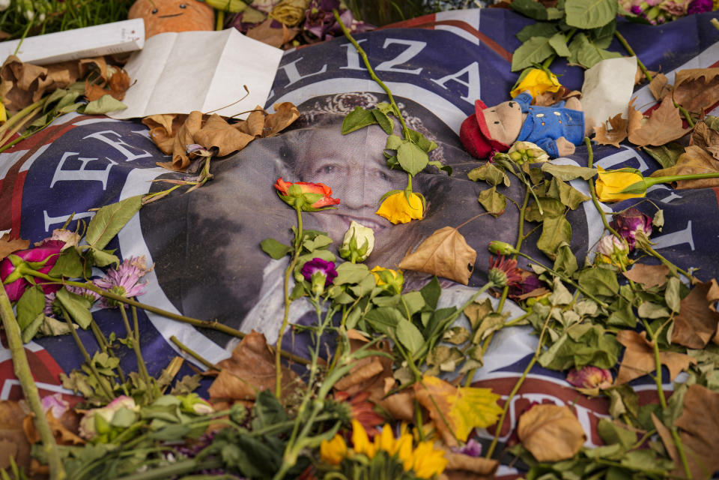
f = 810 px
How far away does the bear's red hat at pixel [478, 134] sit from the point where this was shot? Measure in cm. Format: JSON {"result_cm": 90.6}
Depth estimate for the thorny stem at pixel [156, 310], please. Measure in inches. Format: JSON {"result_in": 28.6}
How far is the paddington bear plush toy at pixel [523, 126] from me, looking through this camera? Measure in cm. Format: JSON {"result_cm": 90.0}
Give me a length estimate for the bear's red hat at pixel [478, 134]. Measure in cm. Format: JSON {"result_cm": 6.3}
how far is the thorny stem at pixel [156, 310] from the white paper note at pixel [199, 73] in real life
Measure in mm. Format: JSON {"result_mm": 377}
